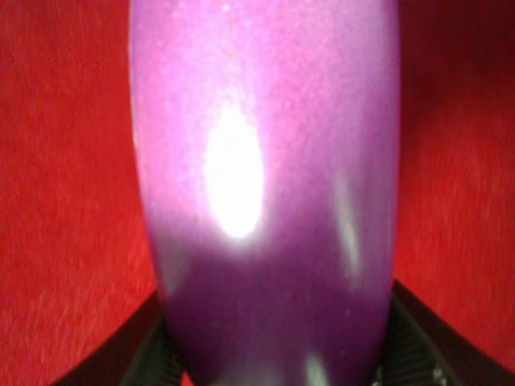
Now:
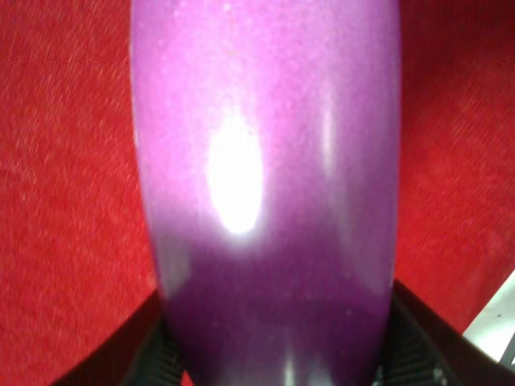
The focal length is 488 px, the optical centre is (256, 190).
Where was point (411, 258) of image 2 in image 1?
out of view
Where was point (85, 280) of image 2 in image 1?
out of view
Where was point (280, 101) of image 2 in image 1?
moved
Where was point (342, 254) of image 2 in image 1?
moved
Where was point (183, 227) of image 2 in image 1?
moved
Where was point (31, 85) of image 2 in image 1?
out of view
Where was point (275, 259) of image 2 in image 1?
moved
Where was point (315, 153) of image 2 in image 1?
moved
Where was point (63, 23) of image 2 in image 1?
out of view
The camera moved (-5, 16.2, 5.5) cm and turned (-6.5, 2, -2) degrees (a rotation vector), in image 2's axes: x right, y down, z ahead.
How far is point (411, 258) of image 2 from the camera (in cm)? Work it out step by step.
Match in image 1: out of view, so can't triangulate
Depth ≈ 29.1 cm
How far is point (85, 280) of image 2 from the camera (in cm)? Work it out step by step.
Match in image 1: out of view, so can't triangulate
Depth ≈ 29.3 cm
